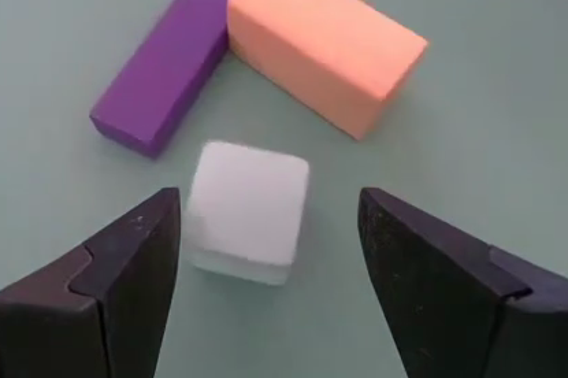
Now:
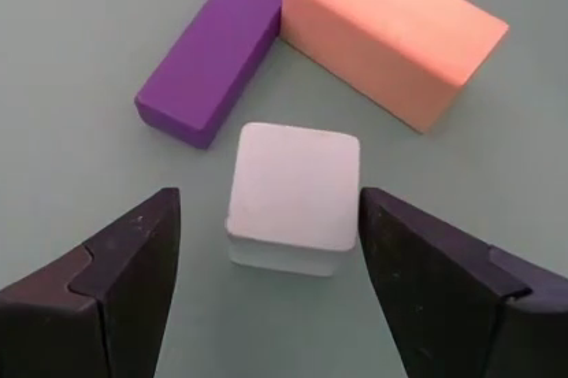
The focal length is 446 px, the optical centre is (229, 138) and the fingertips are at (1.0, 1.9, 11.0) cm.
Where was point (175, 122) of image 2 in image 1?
[127, 135]
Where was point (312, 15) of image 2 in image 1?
[252, 34]
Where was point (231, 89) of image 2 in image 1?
[180, 101]
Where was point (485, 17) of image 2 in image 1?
[406, 34]
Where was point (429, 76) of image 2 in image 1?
[355, 90]
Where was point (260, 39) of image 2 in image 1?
[208, 54]
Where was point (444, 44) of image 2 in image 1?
[368, 61]
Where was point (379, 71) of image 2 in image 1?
[314, 85]
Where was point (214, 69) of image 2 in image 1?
[163, 83]
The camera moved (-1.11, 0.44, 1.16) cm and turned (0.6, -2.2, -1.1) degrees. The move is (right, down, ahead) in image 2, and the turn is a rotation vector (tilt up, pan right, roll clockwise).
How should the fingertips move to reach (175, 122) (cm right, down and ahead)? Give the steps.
Match in image 1: (127, 135)
Lens distortion: small
Corrected for the turn = (127, 135) rotated by (-0.6, 2.2, 1.1) degrees = (145, 138)
Disparity in x = 145 − 175 = -30 px
Pixels from centre = 145 − 229 = -84 px
Depth = (focal length × move right − pixels from centre × move ahead) ÷ disparity = (446 × (-1.11) − (-84) × 1.16) ÷ (-30) = (-495.06 − (-97.44)) ÷ (-30) = -397.62 ÷ (-30) = 13.3 cm
Right of the camera = (x − centre x) × depth ÷ focal length = (175 − 229) × 13.3 ÷ 446 = -1.6 cm
Down from the camera = (y − centre y) × depth ÷ focal length = (122 − 138) × 13.3 ÷ 446 = -0.5 cm
From the fingertips = (right, down, depth) − fingertips = (-1.6, -0.5, 13.3) − (1.0, 1.9, 11.0) = (-2.6, -2.4, 2.3) cm
Between the fingers? no
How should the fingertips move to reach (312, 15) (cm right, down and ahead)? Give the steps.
Match in image 1: (252, 34)
Lens distortion: small
Corrected for the turn = (252, 34) rotated by (-0.6, 2.2, 1.1) degrees = (271, 39)
Disparity in x = 271 − 312 = -41 px
Pixels from centre = 271 − 229 = 42 px
Depth = (focal length × move right − pixels from centre × move ahead) ÷ disparity = (446 × (-1.11) − 42 × 1.16) ÷ (-41) = (-495.06 − 48.72) ÷ (-41) = -543.78 ÷ (-41) = 13.3 cm
Right of the camera = (x − centre x) × depth ÷ focal length = (312 − 229) × 13.3 ÷ 446 = 2.5 cm
Down from the camera = (y − centre y) × depth ÷ focal length = (15 − 138) × 13.3 ÷ 446 = -3.7 cm
From the fingertips = (right, down, depth) − fingertips = (2.5, -3.7, 13.3) − (1.0, 1.9, 11.0) = (1.5, -5.6, 2.3) cm
Between the fingers? no
